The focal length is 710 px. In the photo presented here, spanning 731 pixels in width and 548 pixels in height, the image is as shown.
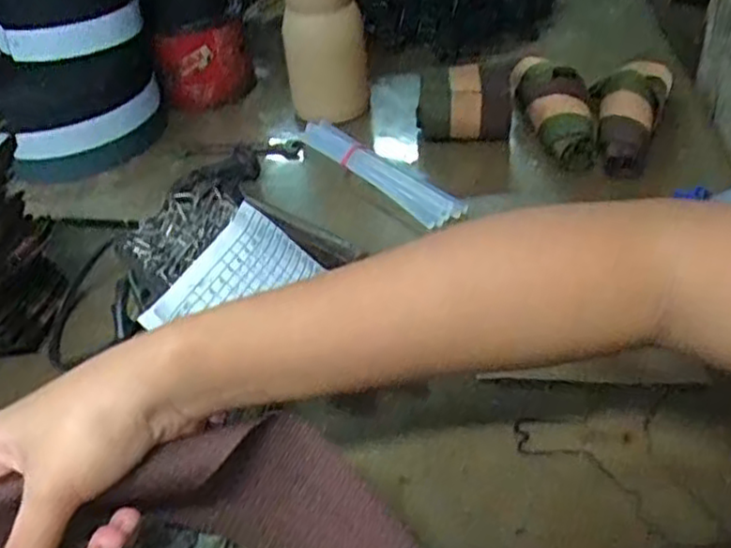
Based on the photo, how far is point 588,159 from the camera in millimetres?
560

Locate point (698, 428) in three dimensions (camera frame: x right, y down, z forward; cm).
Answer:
(17.9, 8.3, 37.9)

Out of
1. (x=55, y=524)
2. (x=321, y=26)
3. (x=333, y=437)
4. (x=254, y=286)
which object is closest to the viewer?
(x=55, y=524)

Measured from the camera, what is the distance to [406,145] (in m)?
0.656

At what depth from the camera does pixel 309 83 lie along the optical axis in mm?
684

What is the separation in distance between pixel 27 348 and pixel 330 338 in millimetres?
270

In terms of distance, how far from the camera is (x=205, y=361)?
29.0 centimetres

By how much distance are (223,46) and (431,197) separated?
0.304m

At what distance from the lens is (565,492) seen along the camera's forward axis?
1.226ft

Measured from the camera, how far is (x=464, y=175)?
2.121 feet

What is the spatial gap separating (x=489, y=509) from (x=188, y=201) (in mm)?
233

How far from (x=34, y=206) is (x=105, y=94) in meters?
0.141

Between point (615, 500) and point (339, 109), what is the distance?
17.76 inches

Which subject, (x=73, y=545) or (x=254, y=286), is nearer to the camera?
(x=73, y=545)

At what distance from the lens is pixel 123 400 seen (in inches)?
10.87

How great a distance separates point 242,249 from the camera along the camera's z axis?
371 mm

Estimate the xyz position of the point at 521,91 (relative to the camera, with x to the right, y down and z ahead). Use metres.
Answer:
(0.146, -0.171, 0.662)

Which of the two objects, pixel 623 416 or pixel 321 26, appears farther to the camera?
pixel 321 26

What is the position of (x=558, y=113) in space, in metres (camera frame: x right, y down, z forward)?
(0.165, -0.137, 0.601)

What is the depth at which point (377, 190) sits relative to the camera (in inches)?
23.12

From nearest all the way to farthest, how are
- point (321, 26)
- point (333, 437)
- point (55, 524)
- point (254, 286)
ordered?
point (55, 524)
point (254, 286)
point (333, 437)
point (321, 26)

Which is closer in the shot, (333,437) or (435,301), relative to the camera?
(435,301)

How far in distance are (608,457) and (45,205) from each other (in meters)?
0.520
